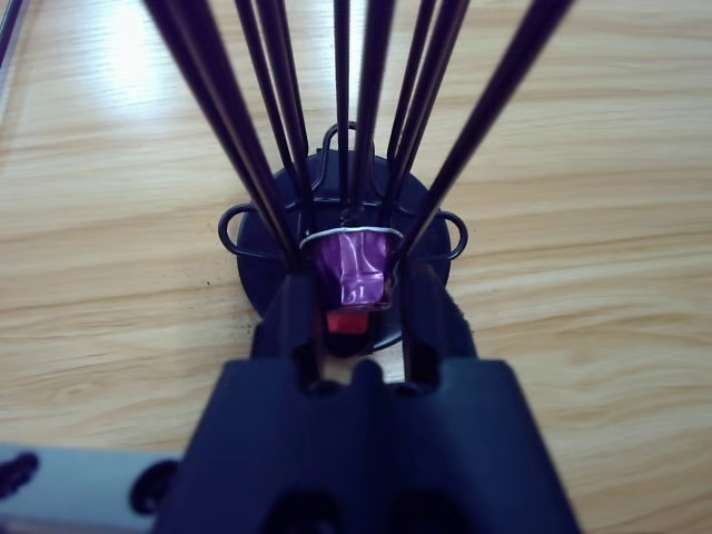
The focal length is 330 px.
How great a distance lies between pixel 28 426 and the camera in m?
0.148

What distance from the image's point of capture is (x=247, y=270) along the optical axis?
0.163m

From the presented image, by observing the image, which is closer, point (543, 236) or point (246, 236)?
point (246, 236)

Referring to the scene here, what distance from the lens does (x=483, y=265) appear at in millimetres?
181

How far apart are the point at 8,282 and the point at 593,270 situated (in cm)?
31.0

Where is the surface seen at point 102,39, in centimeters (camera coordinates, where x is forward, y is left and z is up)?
(19.4, 16.0, 14.8)

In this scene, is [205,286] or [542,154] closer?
[205,286]

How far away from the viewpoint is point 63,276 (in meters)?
0.164

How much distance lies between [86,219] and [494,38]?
26.8 cm

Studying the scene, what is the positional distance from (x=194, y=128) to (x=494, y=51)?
0.635 feet

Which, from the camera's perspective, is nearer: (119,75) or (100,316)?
(100,316)

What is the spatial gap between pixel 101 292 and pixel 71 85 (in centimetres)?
12.8

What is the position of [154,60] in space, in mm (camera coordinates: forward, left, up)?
(193, 125, 132)

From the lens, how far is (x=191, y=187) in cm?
17.9

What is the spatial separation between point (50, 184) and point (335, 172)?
0.153 metres

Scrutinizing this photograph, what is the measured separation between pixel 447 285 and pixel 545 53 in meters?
0.175

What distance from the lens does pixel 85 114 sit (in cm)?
18.3

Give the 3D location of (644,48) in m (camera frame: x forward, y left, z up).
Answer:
(0.226, -0.199, 0.167)

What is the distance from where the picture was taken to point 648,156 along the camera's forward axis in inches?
8.08

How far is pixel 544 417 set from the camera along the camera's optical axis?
0.166 m

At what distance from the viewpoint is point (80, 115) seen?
18.2 centimetres
